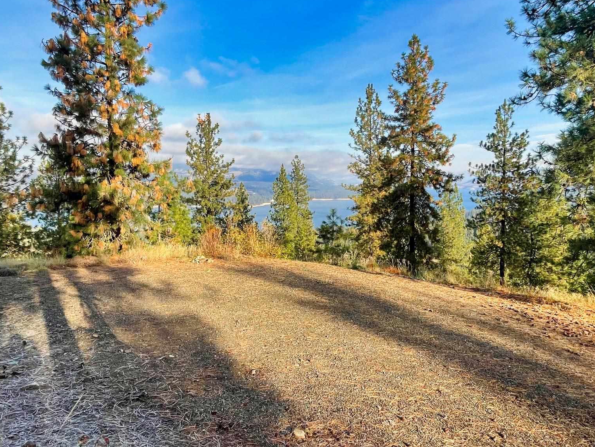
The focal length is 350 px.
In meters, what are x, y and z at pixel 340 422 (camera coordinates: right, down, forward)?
(0.29, 1.35, 2.50)

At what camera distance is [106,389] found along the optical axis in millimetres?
2832

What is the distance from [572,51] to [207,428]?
730 cm

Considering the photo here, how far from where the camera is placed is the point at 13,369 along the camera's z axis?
9.95 ft

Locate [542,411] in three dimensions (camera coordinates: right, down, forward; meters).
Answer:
(1.78, 1.35, 2.64)

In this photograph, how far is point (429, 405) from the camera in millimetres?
2704

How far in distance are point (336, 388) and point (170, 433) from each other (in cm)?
128

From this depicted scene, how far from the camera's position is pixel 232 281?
6.77 metres

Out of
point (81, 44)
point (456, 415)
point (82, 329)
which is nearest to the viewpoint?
point (456, 415)

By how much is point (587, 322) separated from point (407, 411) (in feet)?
12.2

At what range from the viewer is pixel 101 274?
720 centimetres

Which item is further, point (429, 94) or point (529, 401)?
point (429, 94)

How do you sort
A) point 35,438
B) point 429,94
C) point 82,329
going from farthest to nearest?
1. point 429,94
2. point 82,329
3. point 35,438

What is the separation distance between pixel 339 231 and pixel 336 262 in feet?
44.7

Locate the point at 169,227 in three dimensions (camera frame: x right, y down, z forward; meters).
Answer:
(-4.65, 0.09, 12.79)

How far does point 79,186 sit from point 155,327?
7409 mm

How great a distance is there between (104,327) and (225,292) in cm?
201

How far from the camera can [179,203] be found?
872 inches

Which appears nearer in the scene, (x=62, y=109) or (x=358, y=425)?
(x=358, y=425)

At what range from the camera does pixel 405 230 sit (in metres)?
16.9

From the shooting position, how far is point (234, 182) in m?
28.8

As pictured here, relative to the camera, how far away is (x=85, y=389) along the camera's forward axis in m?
2.78
